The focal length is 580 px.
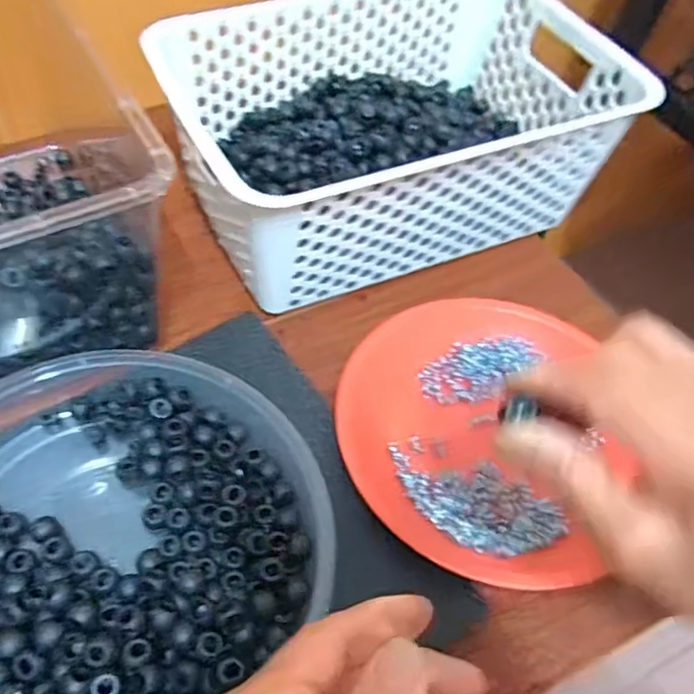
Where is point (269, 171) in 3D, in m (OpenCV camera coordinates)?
(-0.058, -0.123, 0.432)

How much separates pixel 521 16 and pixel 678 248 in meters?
0.616

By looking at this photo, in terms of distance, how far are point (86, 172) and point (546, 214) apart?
38.0 centimetres

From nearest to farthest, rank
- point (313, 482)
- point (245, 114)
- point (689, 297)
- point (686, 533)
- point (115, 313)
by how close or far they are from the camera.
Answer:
point (686, 533)
point (313, 482)
point (115, 313)
point (245, 114)
point (689, 297)

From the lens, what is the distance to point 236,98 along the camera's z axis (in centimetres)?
48.6

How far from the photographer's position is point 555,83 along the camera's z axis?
506mm

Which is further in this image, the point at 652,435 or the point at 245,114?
the point at 245,114

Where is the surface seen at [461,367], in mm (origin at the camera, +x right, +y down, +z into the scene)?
(76, 17, 406)

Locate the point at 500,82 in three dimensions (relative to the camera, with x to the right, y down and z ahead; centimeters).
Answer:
(12.8, -22.2, 55.2)

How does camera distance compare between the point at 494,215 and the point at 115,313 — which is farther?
the point at 494,215

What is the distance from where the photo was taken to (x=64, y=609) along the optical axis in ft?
0.841

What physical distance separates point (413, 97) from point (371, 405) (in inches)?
11.19

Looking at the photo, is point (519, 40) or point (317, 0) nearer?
point (317, 0)

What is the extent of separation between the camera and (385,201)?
1.241 feet

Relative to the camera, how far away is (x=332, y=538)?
0.283 m

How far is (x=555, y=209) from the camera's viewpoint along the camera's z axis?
19.19 inches

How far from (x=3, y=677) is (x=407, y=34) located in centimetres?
54.3

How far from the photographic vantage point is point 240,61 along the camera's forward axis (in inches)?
18.57

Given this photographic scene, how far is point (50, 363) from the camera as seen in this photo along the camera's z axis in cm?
33.1

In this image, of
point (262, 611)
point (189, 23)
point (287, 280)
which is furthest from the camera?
point (189, 23)

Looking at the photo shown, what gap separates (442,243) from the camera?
45.2cm

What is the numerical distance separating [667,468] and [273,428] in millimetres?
198

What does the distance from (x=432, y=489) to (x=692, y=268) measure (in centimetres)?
80.5
